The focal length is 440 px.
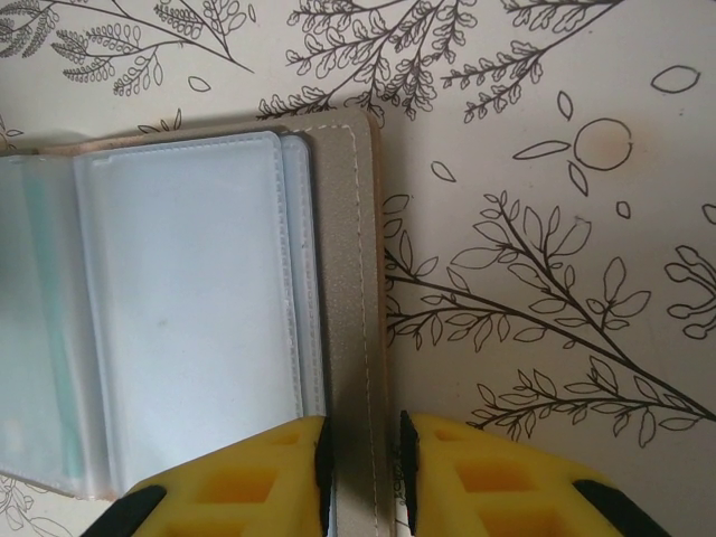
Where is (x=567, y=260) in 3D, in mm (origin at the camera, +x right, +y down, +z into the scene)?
(38, -1, 79)

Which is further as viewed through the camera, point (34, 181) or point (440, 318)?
point (34, 181)

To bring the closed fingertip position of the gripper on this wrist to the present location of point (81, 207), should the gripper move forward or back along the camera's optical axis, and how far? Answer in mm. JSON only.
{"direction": "forward", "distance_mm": 19}

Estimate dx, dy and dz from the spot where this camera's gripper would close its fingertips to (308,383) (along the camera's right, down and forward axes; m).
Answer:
(-0.013, -0.010, 0.002)

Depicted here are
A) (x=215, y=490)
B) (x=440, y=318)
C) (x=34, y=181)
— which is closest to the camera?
(x=215, y=490)

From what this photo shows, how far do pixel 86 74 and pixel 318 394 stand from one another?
101mm

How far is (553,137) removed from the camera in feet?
0.253

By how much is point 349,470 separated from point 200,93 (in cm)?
9.2

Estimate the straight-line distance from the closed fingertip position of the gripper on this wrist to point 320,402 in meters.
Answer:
0.012

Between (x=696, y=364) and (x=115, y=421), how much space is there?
0.136 m

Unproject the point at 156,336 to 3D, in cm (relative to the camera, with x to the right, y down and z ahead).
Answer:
(-5.1, 1.7, 10.9)

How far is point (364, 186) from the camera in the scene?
85 mm

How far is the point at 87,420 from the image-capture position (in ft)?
0.397

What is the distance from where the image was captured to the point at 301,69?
92mm

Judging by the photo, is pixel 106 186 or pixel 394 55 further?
pixel 106 186

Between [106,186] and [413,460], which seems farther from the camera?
[106,186]

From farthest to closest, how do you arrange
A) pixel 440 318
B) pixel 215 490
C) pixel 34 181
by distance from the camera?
pixel 34 181 > pixel 440 318 > pixel 215 490

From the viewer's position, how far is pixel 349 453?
0.095 metres

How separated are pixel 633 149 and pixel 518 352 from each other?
0.041 m

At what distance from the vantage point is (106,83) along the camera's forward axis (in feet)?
0.363

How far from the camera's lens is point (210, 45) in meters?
0.099

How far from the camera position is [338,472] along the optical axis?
0.316 ft

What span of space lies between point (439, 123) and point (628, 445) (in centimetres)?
7.0

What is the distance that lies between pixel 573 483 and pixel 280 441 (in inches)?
1.90

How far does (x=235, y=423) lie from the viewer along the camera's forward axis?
0.104 metres

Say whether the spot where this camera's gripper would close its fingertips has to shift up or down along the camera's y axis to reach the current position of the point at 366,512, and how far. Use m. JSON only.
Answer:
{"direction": "down", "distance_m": 0.019}

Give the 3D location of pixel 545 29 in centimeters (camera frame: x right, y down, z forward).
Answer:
(3.2, -4.1, 7.5)
